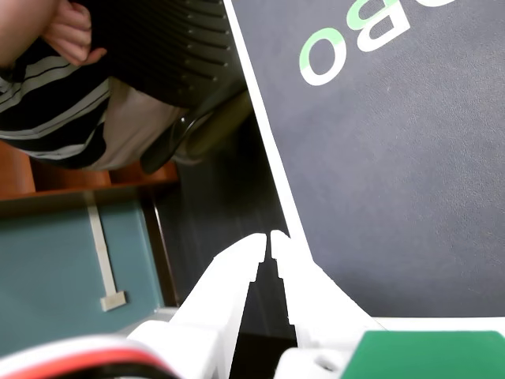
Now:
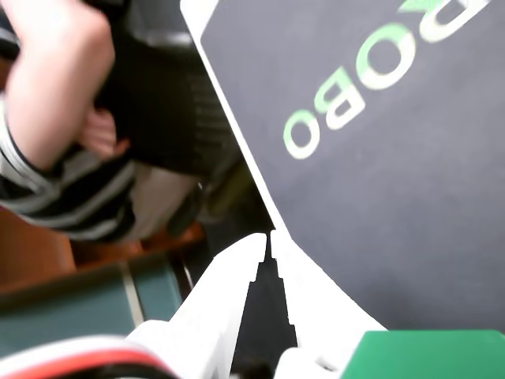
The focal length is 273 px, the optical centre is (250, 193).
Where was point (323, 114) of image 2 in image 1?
[356, 32]
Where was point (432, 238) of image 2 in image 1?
[450, 189]
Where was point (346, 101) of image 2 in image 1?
[387, 18]
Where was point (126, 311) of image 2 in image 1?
[89, 243]
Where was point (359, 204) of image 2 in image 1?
[374, 146]
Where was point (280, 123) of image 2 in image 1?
[299, 41]
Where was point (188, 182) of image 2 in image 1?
[170, 112]
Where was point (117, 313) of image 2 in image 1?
[79, 243]
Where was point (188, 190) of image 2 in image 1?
[169, 121]
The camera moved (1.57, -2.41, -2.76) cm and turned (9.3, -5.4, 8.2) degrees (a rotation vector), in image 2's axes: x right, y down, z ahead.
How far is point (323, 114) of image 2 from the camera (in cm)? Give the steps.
Match in image 1: (356, 32)
Lens distortion: small
Corrected for the turn = (356, 32) rotated by (-9.3, 5.4, -8.2) degrees = (356, 68)
Disparity in y = 68 - 114 = -46 px
Pixels from centre = 68 - 193 = -125 px
Depth = (focal length * move down - pixels from centre * move ahead) / disparity = (273 * (-2.41) - (-125) * (-2.76)) / (-46) = (-657.93 - 345) / (-46) = -1002.93 / (-46) = 21.8 cm
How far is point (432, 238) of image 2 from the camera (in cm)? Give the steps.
Match in image 1: (450, 189)
Lens distortion: small
Corrected for the turn = (450, 189) rotated by (-9.3, 5.4, -8.2) degrees = (493, 202)
Disparity in x = 493 - 432 = 61 px
Pixels from centre = 493 - 250 = 243 px
Depth = (focal length * move right - pixels from centre * move ahead) / disparity = (273 * 1.57 - 243 * (-2.76)) / 61 = (428.61 - (-670.68)) / 61 = 1099.29 / 61 = 18.0 cm
